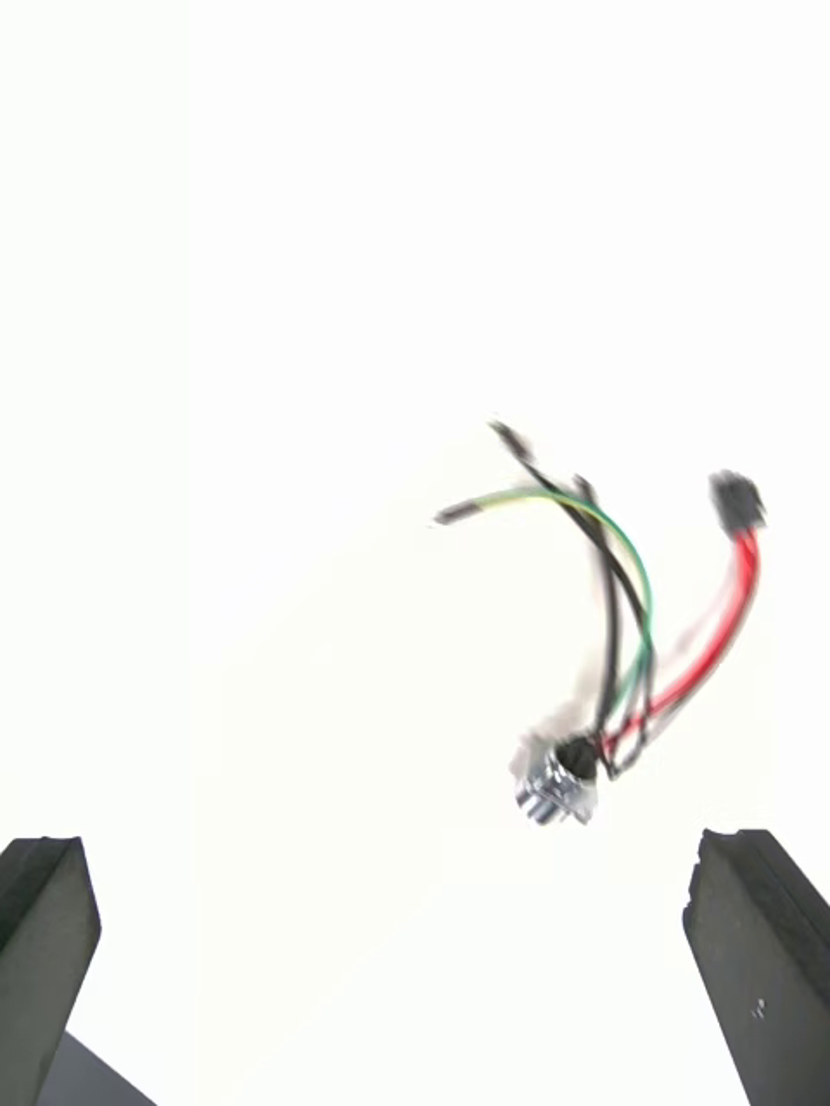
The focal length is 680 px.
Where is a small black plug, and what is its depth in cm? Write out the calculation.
Location: (739, 505)
Opposite edges: (728, 472), (747, 530)
Size in the image = sqrt((747 - 728)^2 + (530 - 472)^2) = 61 px
Real size ≈ 2.7 cm
Depth = focal length * real size / size in the image = 680 * 2.7 / 61 = 30.1 cm
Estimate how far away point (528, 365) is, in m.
0.318
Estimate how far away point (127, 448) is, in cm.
36.1
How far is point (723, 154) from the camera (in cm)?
30.2
